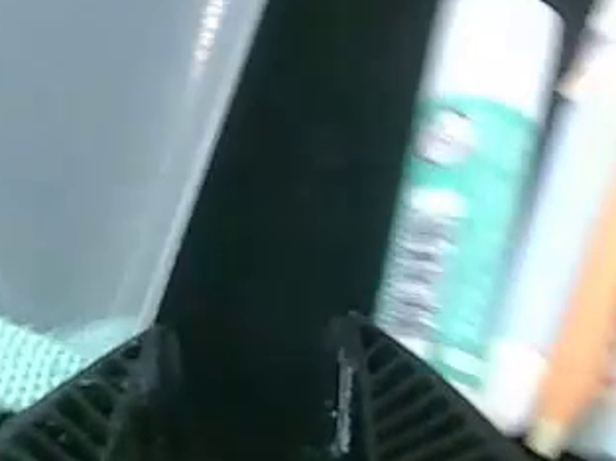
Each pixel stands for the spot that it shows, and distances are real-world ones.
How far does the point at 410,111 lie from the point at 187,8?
4.8 centimetres

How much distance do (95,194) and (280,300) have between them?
0.039 metres

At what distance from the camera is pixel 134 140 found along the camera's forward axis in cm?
16.5

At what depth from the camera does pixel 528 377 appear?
155 millimetres

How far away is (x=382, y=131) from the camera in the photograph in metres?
0.175

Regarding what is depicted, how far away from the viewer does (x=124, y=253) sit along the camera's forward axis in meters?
0.161

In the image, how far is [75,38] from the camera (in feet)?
0.543

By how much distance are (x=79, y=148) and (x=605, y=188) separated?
0.097 m

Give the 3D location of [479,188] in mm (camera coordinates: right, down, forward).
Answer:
(30, -7, 158)

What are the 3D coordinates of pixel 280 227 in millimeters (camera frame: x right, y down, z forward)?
(-5, -1, 167)

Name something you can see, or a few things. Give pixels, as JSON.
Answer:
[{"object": "glue stick", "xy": [461, 170]}]

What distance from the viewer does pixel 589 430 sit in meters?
0.158

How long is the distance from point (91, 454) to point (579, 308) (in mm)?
94

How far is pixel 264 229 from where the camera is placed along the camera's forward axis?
0.546 ft

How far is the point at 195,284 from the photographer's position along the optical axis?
0.530 feet
